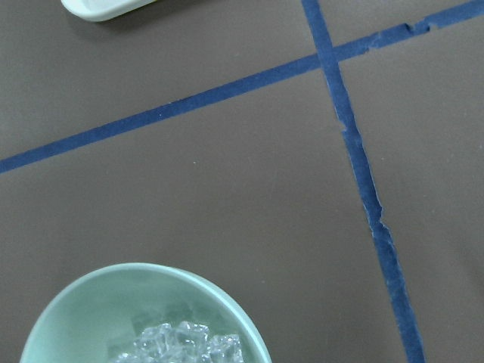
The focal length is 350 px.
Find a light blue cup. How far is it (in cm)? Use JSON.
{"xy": [100, 313], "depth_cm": 20.1}
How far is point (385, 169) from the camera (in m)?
0.202
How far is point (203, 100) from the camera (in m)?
0.232
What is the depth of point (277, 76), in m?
0.222
